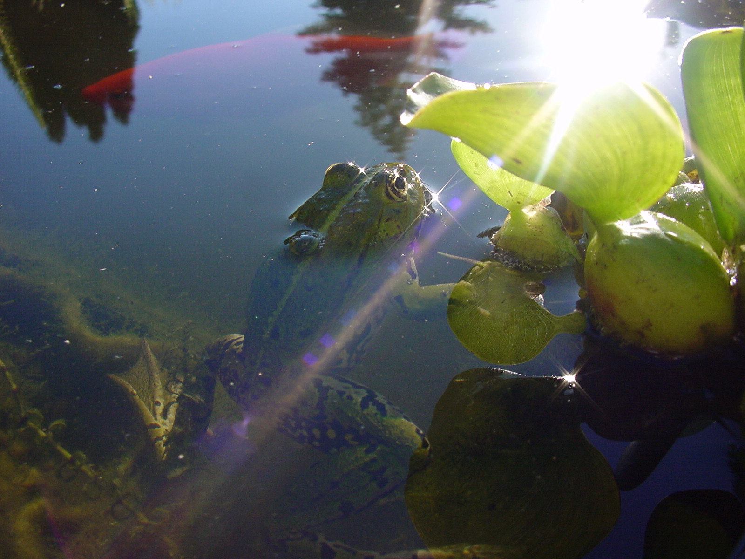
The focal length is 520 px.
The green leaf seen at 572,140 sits 121 mm from the camera.
